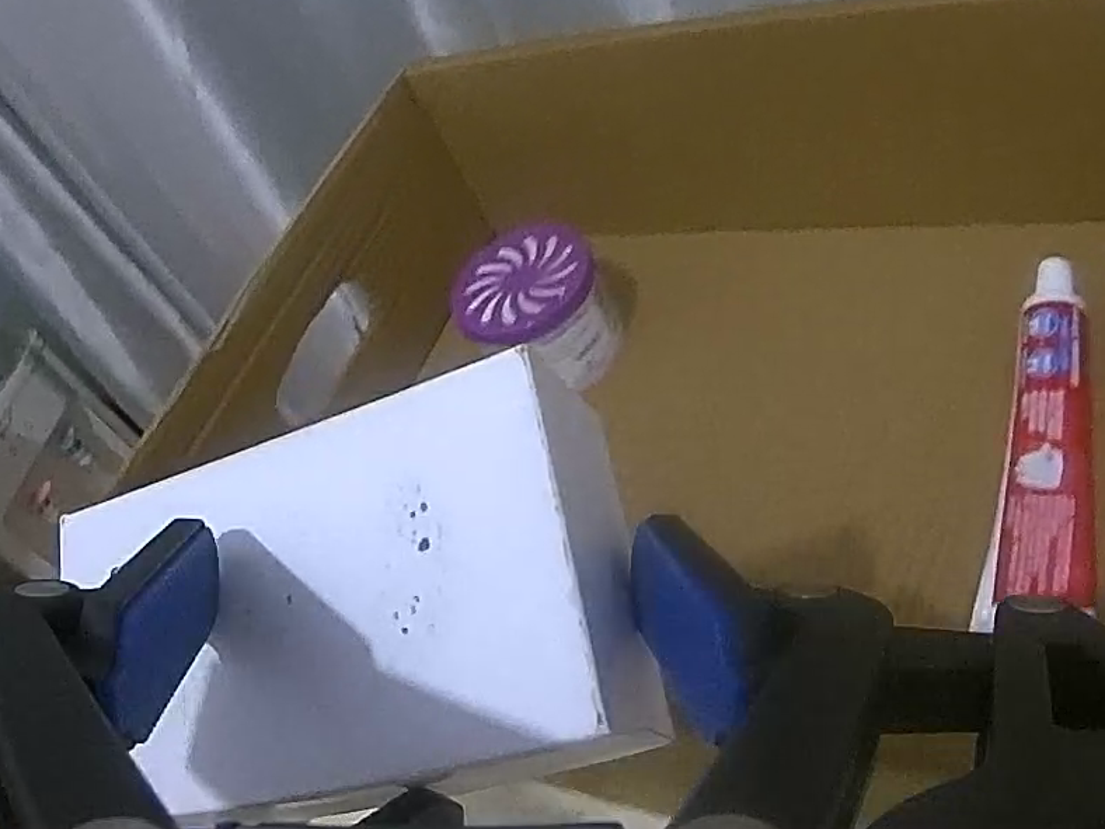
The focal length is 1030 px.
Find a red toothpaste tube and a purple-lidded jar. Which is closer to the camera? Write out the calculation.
Red toothpaste tube: at (1044, 526), depth ≈ 28.4 cm
Purple-lidded jar: at (529, 286), depth ≈ 43.1 cm
Compare the depths: 28.4 < 43.1
Closer: red toothpaste tube
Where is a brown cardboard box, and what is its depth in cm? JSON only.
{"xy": [818, 204], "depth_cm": 42.6}
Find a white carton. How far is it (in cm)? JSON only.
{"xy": [419, 551], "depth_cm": 12.8}
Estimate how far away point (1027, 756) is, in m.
0.061
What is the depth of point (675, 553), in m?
0.118
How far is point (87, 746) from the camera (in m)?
0.068
